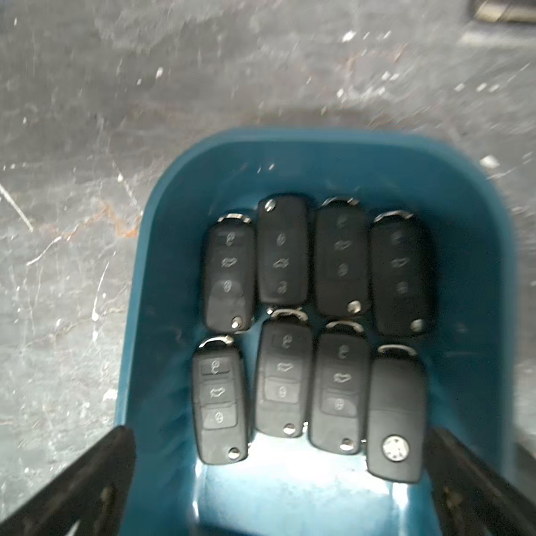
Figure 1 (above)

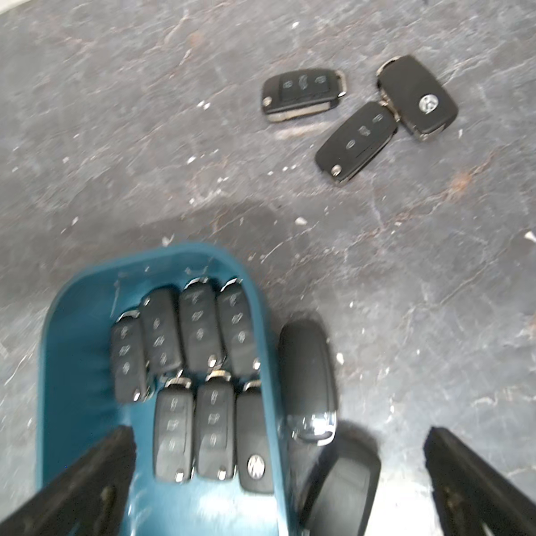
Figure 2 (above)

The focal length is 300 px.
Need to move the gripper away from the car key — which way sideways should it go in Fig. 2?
left
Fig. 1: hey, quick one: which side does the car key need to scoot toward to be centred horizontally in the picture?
left
